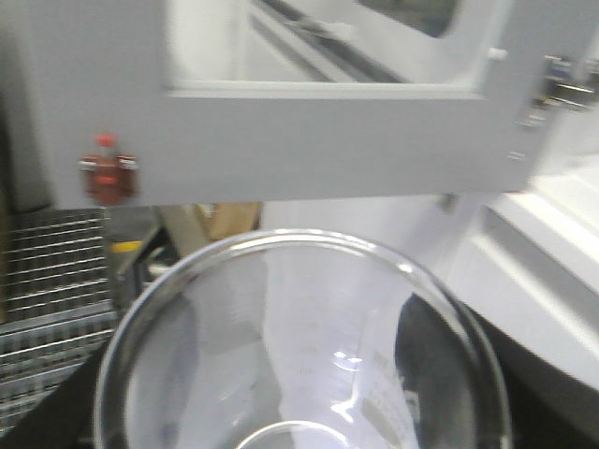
How far back from the lens is the point at (503, 342)?
a) 6cm
b) 9cm
b)
How far does the camera sit from the point at (554, 373)?
a) 4cm
b) 8cm
b)
Who is nearer to the camera, the point at (198, 179) or the point at (551, 152)?
a) the point at (551, 152)
b) the point at (198, 179)
b)
I want to know how far the point at (392, 325) is from the camera.
a) 49cm
b) 23cm
c) 5cm
d) 10cm
d)
please estimate depth for the point at (518, 125)
a) 63cm
b) 98cm
c) 40cm
c)
